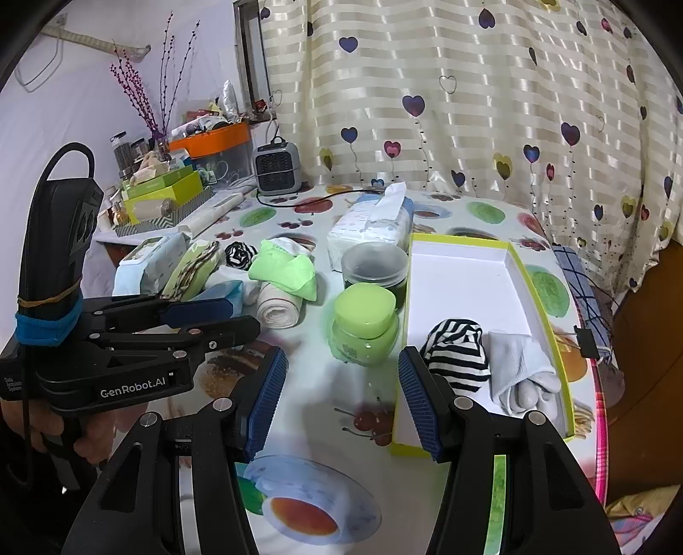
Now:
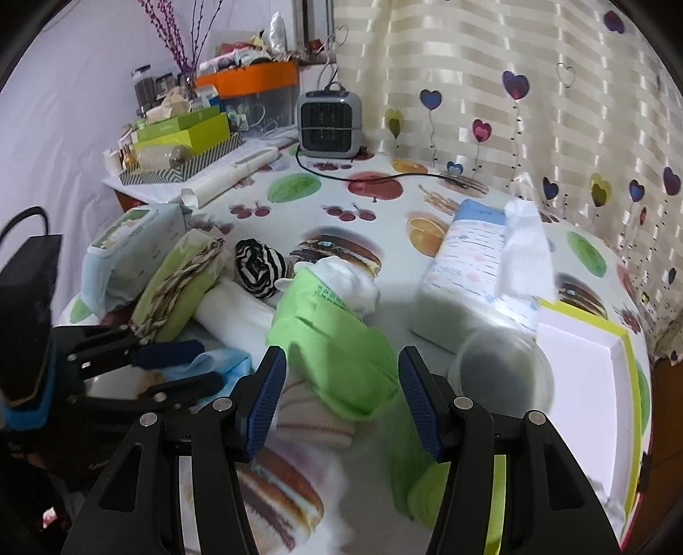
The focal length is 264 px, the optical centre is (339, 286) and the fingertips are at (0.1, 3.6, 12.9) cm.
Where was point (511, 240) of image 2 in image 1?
[378, 203]
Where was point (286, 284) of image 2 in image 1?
[256, 257]
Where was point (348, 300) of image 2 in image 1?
[289, 250]
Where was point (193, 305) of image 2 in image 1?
[204, 279]
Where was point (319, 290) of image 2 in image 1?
[273, 247]
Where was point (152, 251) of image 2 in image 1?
[168, 262]
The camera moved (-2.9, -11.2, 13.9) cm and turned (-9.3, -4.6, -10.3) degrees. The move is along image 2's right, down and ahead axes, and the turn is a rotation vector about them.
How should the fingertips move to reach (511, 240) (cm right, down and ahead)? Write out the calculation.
Match in image 1: (378, 203)
Lens distortion: too large to triangulate
Estimated depth ≈ 16.4 cm
Right of the camera ≈ 12.8 cm
Down from the camera ≈ -3.4 cm
Offset = (right, down, depth) − fingertips = (12.8, -3.4, 16.4) − (0.1, 3.6, 12.9) = (12.7, -7.0, 3.5) cm
Is that point where the fingertips would close? no
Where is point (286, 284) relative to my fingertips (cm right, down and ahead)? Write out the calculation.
Match in image 1: (256, 257)
Lens distortion: small
With the camera's turn undone = (256, 257) rotated by (9.3, 4.6, 10.3) degrees = (287, 201)
Parallax in y = 201 − 284 = -83 px
Pixels from centre = 201 − 286 = -85 px
Depth = (focal length × move down − pixels from centre × move ahead) / parallax = (264 × (-11.2) − (-85) × 13.9) / (-83) = (-2956.8 − (-1181.5)) / (-83) = -1775.3 / (-83) = 21.4 cm
Right of the camera = (x − centre x) × depth / focal length = (286 − 339) × 21.4 / 264 = -4.3 cm
Down from the camera = (y − centre y) × depth / focal length = (284 − 286) × 21.4 / 264 = -0.2 cm
Offset = (right, down, depth) − fingertips = (-4.3, -0.2, 21.4) − (0.1, 3.6, 12.9) = (-4.4, -3.8, 8.5) cm
Is that point where the fingertips would close? no
